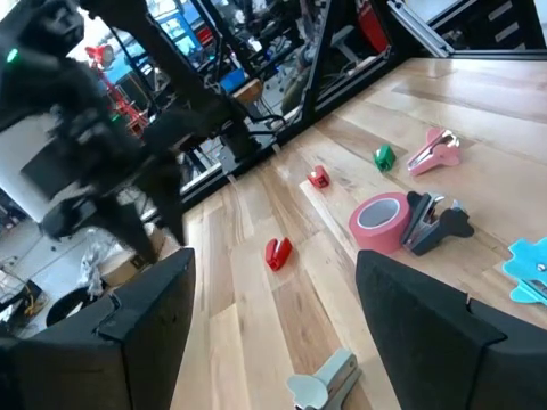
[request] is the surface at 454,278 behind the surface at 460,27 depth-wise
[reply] nope
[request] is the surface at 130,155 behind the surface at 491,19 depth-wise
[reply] nope
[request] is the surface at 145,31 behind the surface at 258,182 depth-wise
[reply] nope
